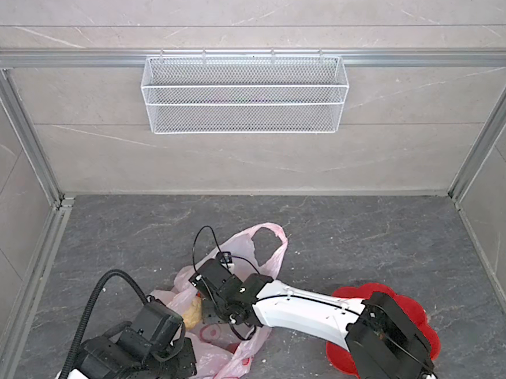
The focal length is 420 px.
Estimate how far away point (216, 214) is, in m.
1.189
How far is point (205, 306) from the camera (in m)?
0.856
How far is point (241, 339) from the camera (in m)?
0.803
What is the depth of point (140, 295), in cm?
70.6
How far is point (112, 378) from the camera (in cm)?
51.9
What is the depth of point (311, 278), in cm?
105.5
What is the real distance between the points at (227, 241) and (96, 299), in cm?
31.7
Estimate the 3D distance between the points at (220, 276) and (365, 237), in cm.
54.1
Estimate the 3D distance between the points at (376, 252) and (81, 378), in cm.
82.2
